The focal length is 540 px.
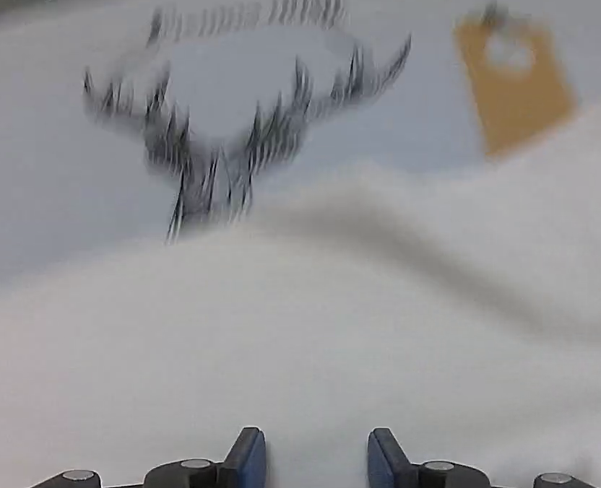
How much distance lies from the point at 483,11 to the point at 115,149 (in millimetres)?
236

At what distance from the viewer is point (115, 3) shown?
1.144 ft

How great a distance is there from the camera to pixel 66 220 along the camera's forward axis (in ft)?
0.824

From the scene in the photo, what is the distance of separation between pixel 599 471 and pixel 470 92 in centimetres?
19.7

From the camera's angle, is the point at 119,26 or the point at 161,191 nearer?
the point at 161,191

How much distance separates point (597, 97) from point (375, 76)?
127 millimetres

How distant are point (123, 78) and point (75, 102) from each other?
32 millimetres

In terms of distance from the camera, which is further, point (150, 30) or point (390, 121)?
point (150, 30)

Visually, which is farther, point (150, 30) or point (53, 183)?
point (150, 30)

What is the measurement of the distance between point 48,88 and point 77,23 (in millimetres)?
70

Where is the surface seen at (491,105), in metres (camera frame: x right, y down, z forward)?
(0.098, -0.075, 0.265)

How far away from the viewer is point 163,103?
285 millimetres

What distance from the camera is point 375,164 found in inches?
9.83

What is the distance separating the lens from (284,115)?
0.271m

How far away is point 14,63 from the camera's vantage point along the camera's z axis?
33.0cm

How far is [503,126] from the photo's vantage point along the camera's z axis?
0.257 m

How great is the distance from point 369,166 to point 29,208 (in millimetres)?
174

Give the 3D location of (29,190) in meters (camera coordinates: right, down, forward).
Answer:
(-0.146, -0.032, 0.265)

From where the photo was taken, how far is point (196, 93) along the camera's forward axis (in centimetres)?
28.7

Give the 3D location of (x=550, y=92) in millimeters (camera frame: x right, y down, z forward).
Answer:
(136, -87, 268)

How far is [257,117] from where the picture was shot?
272 millimetres
